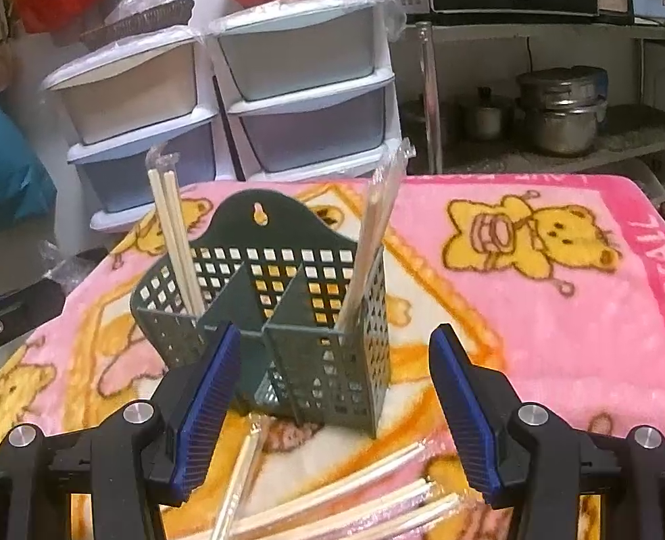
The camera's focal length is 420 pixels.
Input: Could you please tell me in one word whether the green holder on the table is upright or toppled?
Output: Upright
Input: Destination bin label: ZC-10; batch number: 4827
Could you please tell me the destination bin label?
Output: The destination bin label is ZC-10.
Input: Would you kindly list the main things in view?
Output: In view are a green basket-like holder, wrapped chopsticks, a pink and yellow blanket with bears, stacked plastic drawers, metal pots on a shelf and the gripper's fingers.
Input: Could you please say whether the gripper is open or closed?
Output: The gripper is open.
Input: closer one? pixel x=153, y=326 / the pink bear blanket at x=596, y=300
Output: pixel x=153, y=326
Input: how far away is pixel x=355, y=48 from the camera in this shot
Output: 0.714 meters
